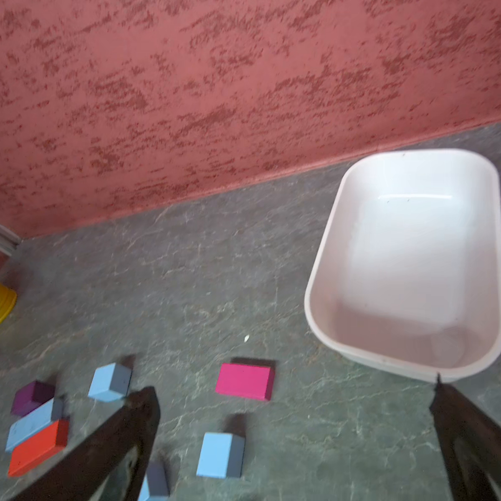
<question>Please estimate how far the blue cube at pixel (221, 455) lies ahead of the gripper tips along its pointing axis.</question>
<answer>The blue cube at pixel (221, 455): 3.3 inches.</answer>
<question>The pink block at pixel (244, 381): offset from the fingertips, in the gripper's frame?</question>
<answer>The hand-frame displacement from the fingertips to the pink block at pixel (244, 381) is 2.1 inches left, 6.6 inches down and 5.7 inches forward.</answer>
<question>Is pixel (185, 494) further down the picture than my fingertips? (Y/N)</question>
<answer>Y.</answer>
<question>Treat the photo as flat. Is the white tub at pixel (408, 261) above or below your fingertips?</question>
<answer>In the photo, the white tub at pixel (408, 261) is above the fingertips.</answer>
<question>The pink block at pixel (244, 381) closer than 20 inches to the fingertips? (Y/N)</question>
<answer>Y</answer>
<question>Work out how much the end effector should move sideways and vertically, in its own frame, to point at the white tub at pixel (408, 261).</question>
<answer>In the gripper's frame, pointing the fingers straight at the white tub at pixel (408, 261) calls for a shift of 5.4 inches right and 3.0 inches down.</answer>
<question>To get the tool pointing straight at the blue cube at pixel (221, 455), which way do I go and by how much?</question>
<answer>Roughly 2.5 inches left and 7.1 inches down.</answer>
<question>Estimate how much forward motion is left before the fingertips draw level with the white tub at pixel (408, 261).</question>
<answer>Roughly 9.1 inches ahead of the tips.</answer>
